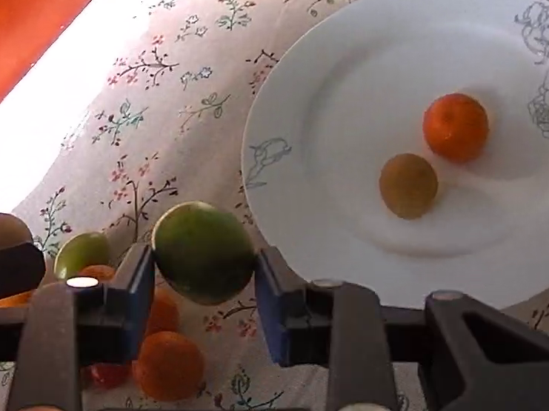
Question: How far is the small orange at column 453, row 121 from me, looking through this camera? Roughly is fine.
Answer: 23 cm

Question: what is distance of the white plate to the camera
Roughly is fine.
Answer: 21 cm

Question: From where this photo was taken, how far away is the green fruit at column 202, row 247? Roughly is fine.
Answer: 14 cm

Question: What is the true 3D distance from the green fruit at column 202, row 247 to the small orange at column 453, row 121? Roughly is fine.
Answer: 15 cm

